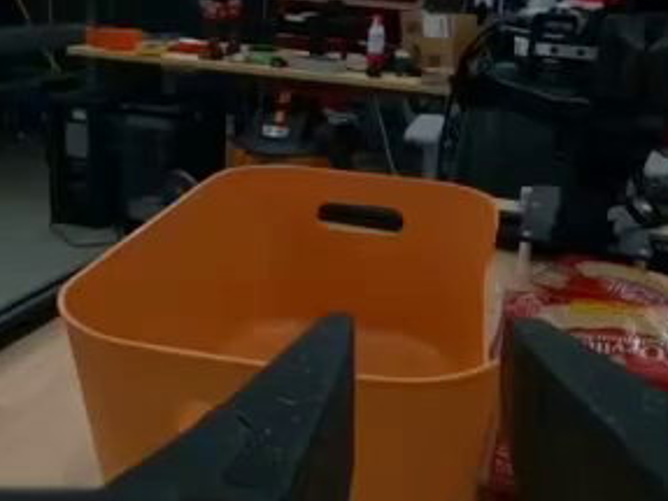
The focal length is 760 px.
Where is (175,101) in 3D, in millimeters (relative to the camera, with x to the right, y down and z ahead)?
(-616, -585, 2963)

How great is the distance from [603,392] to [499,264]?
2.134 feet

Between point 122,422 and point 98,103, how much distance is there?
9.199ft

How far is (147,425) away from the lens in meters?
0.282

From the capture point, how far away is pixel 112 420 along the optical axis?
0.289 meters

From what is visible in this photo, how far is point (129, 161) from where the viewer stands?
9.552ft

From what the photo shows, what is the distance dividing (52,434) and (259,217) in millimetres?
190

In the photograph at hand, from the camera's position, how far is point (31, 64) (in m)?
3.614

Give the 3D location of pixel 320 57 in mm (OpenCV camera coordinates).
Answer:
(-54, -786, 3042)

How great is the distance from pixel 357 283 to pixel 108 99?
2.629 meters

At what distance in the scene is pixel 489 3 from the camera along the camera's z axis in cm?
266.9

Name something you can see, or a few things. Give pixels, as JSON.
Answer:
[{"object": "basket", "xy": [250, 343]}]

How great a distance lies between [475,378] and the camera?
0.271 meters

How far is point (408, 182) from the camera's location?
507 millimetres

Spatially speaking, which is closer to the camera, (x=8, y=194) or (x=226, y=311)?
(x=226, y=311)

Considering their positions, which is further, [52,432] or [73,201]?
[73,201]

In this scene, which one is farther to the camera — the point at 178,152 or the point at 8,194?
the point at 8,194

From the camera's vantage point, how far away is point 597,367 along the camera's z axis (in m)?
0.085
